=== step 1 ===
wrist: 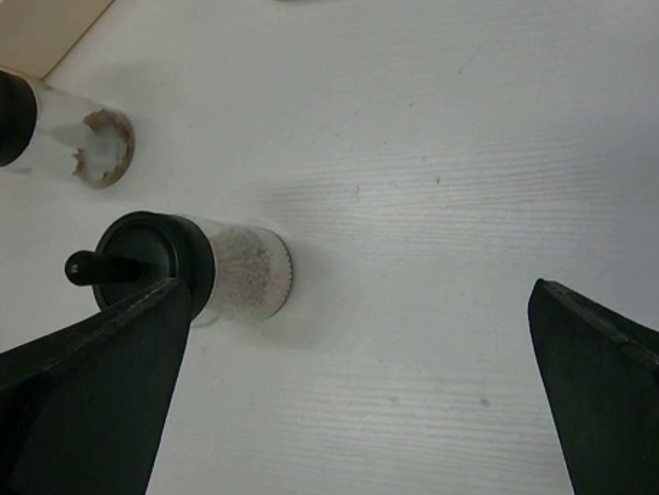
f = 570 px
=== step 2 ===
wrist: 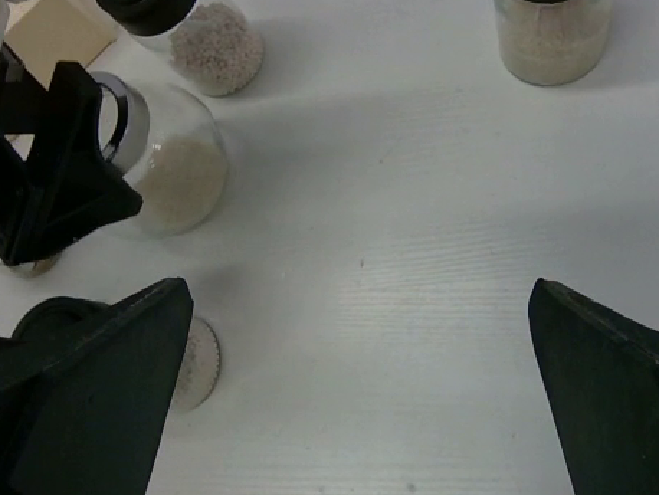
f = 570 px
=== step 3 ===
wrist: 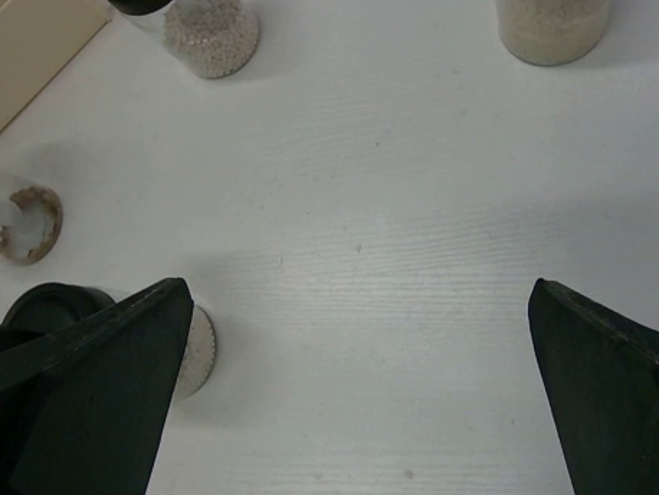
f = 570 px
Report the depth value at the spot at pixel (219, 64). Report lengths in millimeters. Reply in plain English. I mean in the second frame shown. Looks like 385 mm.
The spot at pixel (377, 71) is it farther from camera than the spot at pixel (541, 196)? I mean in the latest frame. yes
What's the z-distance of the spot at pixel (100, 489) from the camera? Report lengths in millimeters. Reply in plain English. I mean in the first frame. Depth: 105 mm.
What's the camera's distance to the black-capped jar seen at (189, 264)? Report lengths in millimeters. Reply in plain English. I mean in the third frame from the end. 282 mm from the camera.
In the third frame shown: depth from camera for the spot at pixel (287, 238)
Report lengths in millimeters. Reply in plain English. About 368 mm.
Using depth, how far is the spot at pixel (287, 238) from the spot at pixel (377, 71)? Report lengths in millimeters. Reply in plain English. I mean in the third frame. Roughly 125 mm.
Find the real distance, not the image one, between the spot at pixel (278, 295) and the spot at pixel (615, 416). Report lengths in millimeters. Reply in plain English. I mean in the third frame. My estimate is 278 mm.
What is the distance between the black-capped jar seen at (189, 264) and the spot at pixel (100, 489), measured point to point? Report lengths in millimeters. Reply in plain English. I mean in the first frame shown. Looks like 182 mm.
